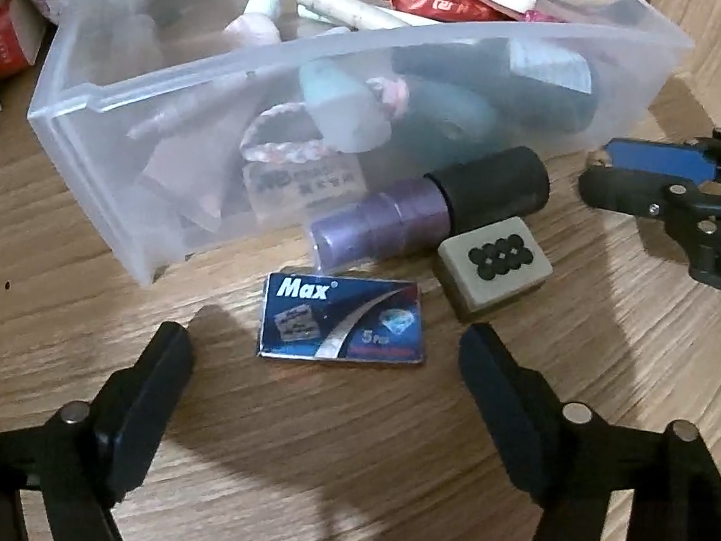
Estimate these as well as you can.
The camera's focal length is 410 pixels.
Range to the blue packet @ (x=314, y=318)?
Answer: Around 12.0 cm.
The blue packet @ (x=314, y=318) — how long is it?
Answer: Around 4.8 cm, longest side.
